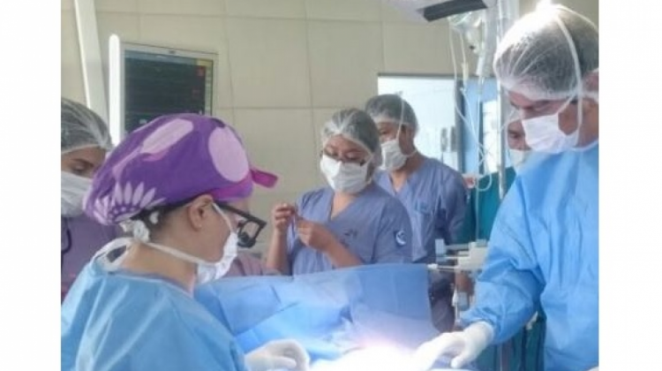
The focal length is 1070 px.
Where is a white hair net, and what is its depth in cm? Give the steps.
Location: (548, 55)
Opposite edges: (495, 74), (597, 36)
Size in pixels = √((597 - 495)² + (74 - 36)²) = 109 px
Actual size ≈ 21.5 cm
Distance from the camera = focal length × actual size / size in pixels = 1070 × 21.5 / 109 = 211.1 cm
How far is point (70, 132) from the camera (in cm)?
237.3
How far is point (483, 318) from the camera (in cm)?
212.9
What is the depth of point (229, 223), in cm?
186.9
